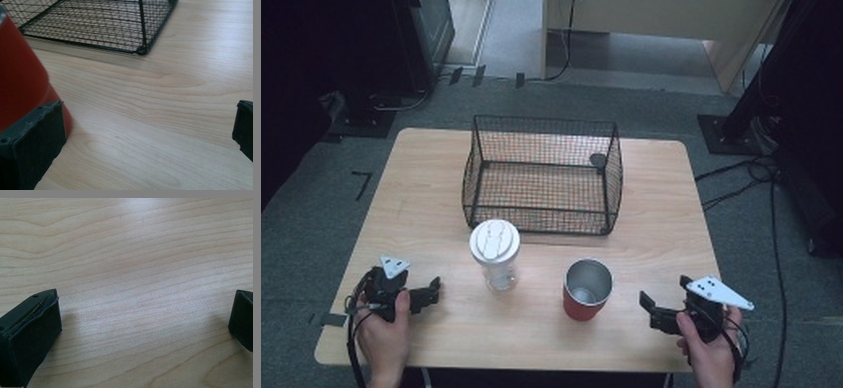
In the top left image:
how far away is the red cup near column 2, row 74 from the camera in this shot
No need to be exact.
around 115 millimetres
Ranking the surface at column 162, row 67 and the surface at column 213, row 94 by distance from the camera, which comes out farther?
the surface at column 162, row 67
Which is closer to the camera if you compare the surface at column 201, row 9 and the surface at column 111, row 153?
the surface at column 111, row 153
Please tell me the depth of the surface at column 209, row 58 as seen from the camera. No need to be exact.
around 245 millimetres
